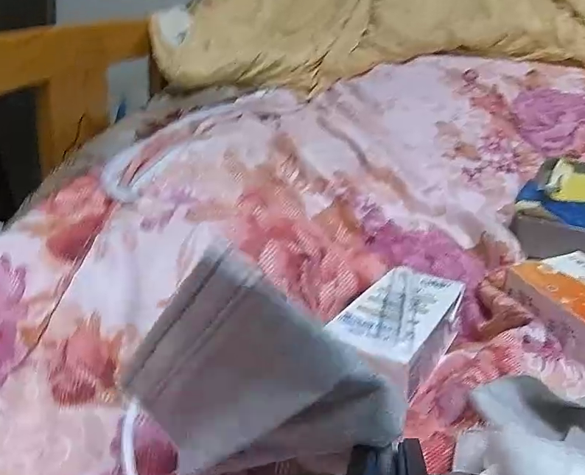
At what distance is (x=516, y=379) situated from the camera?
0.256 meters

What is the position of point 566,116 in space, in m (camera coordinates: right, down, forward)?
(0.377, -0.184, 0.702)

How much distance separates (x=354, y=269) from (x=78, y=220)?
18.5cm

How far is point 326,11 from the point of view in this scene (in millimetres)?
919

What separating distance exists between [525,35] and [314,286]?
2.133 feet

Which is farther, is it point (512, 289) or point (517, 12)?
point (517, 12)

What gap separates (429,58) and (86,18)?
1.063 metres

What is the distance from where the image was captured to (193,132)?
0.531 m

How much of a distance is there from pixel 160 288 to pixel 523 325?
0.698 ft

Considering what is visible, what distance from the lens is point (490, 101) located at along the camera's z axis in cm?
72.9

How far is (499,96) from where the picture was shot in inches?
28.87

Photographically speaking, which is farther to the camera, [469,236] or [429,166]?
[429,166]

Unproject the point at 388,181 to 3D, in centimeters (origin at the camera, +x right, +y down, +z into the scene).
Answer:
(10.1, -6.1, 58.4)

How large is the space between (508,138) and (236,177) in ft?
1.551

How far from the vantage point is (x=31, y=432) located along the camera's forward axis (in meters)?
0.197

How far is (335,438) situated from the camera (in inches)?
5.25

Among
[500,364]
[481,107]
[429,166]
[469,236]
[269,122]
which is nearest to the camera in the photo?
[500,364]

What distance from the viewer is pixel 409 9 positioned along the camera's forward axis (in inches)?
32.93

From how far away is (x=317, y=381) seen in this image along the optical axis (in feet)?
0.436

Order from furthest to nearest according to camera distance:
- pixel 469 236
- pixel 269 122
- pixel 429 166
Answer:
pixel 429 166
pixel 269 122
pixel 469 236

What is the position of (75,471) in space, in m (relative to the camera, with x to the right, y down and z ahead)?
(-0.085, 0.083, 0.183)

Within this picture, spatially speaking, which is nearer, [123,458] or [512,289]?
[123,458]

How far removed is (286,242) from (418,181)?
0.941ft
